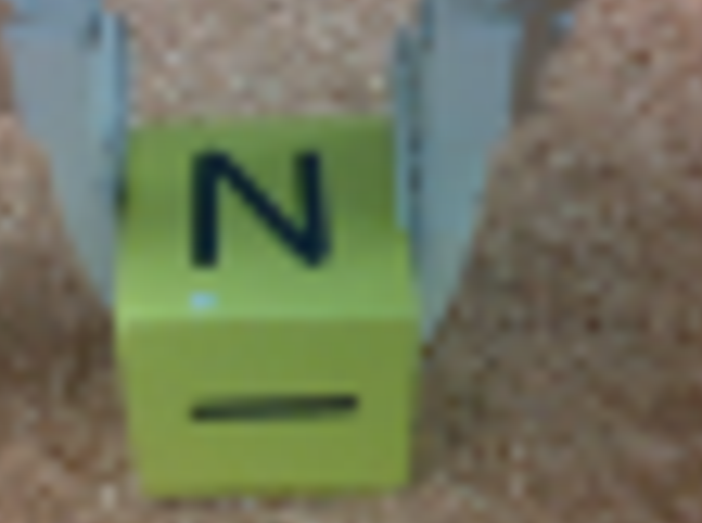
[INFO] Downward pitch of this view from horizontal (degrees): 47
